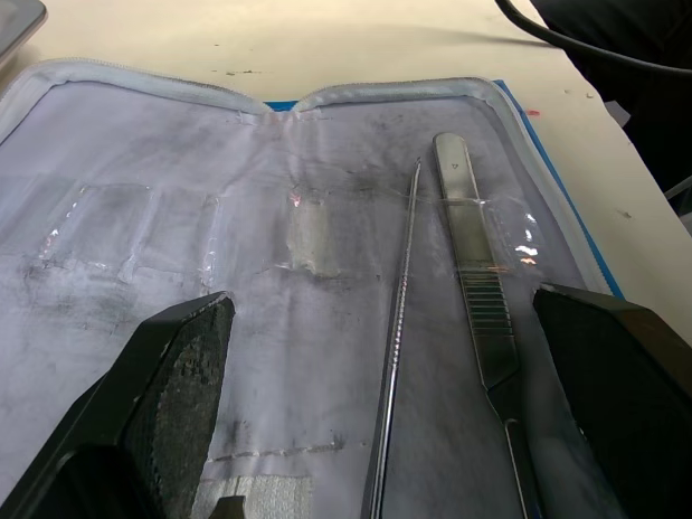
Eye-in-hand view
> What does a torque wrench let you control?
How tightly a bolt is turned
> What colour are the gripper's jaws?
The gripper's jaws are black.
> From this vantage point, how far off is the flat handle at (476, 292)?
Approximately 10.9 centimeters.
> Please verify whether the lens is less than 4 centimeters from the thin probe at (395, 326). Reply YES or NO.
NO
> From this vantage point, how far off is pixel (47, 161)?
The camera is 13.8 centimeters from pixel (47, 161).
> how much behind pixel (69, 296) is pixel (525, 142)
4.2 centimeters farther.
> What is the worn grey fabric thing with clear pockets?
An open tool case
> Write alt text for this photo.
Two slim metal tools lie in an open, worn grey case on a cream table, between a gripper's black jaws.
